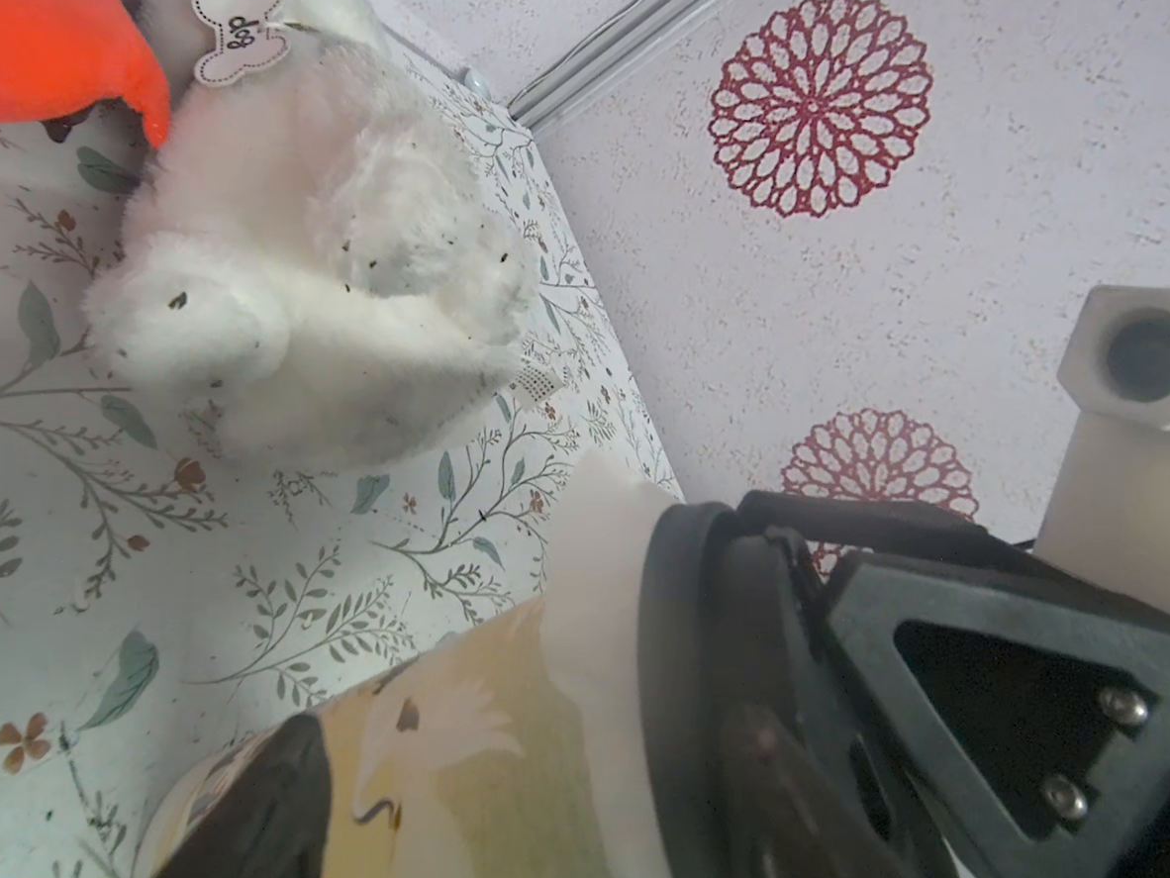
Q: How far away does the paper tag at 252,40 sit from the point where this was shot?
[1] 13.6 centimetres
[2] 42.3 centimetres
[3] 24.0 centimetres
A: [3] 24.0 centimetres
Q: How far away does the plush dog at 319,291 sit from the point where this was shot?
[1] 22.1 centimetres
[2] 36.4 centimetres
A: [1] 22.1 centimetres
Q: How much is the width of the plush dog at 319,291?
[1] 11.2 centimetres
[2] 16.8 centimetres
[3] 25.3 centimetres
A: [1] 11.2 centimetres
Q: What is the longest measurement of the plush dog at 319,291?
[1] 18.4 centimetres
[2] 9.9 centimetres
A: [1] 18.4 centimetres
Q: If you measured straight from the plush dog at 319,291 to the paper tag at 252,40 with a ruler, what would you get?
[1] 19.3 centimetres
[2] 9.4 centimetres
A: [2] 9.4 centimetres
